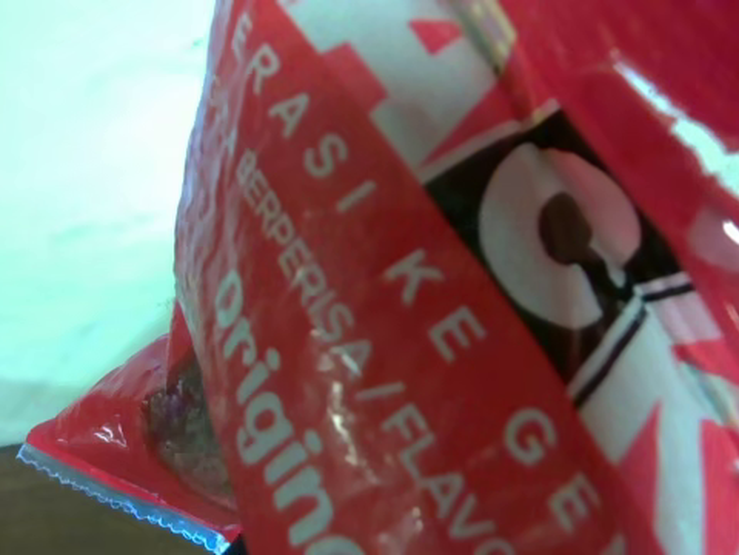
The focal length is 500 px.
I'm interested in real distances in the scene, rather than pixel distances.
The Euclidean distance from pixel x=65, y=170 to pixel x=79, y=521 measures 21.4 cm.
Out of pixel x=137, y=196 and pixel x=79, y=521, closest to the camera is pixel x=137, y=196.
Between pixel x=65, y=170 and pixel x=131, y=301, the one that lies farther from the camera is pixel x=131, y=301.
Between pixel x=70, y=104 and pixel x=10, y=338, the one lying at greater depth is pixel x=10, y=338.
By my estimate, pixel x=145, y=315 is 25.8 cm from the camera.
Taking depth into account, pixel x=70, y=104 and pixel x=145, y=315 are 11.7 cm apart.
distance from pixel x=137, y=196 to pixel x=131, y=301 is roughly 6.9 cm
